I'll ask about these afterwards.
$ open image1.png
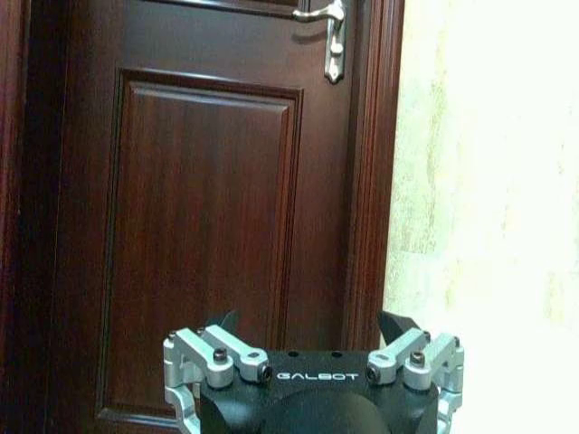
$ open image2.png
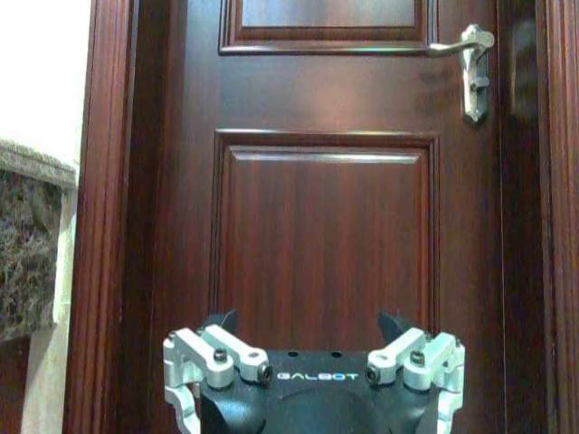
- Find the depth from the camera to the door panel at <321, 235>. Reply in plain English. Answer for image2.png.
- It's about 23.6 in away.
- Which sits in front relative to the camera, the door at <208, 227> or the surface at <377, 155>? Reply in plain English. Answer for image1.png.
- the surface at <377, 155>
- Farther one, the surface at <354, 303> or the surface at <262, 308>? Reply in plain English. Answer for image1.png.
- The surface at <262, 308>, by depth.
